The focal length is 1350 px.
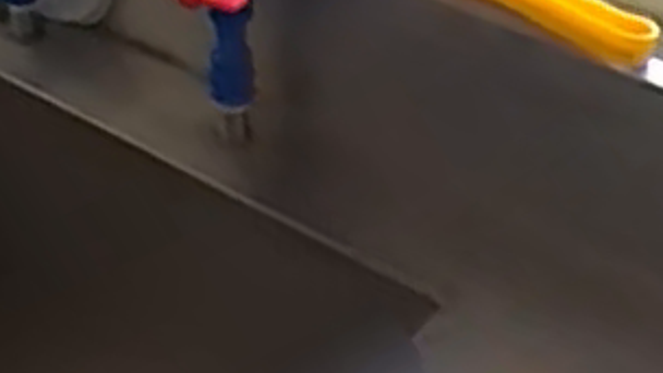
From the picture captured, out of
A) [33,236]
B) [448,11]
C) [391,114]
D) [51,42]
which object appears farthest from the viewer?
[33,236]

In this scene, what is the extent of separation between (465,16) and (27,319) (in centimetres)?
61.0

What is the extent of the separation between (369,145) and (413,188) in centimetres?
4.3

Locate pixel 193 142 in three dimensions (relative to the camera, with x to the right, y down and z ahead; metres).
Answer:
(-0.099, -0.031, 0.963)

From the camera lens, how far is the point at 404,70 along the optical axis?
2.844 ft

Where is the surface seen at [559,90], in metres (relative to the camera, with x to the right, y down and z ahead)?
(0.138, -0.058, 0.826)

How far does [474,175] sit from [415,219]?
0.068 metres

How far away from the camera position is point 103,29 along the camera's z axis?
3.246ft

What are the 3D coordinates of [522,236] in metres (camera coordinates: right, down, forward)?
(0.128, 0.034, 0.913)

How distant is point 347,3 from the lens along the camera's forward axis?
2.769 ft

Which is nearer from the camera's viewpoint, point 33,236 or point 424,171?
point 424,171

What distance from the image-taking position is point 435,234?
37.42 inches

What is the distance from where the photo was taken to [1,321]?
123.8 cm

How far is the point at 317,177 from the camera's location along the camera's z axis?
0.985m

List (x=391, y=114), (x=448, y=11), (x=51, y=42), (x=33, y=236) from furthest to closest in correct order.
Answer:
1. (x=33, y=236)
2. (x=51, y=42)
3. (x=391, y=114)
4. (x=448, y=11)

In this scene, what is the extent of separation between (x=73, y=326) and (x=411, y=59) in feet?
1.759

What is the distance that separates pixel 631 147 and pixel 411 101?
0.143 metres

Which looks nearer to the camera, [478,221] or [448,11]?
[448,11]

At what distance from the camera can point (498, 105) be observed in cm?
85.7

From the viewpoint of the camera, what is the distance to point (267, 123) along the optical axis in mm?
976

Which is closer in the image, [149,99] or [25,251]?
[149,99]

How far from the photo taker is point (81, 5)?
0.981 m

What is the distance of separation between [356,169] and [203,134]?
11.1 cm
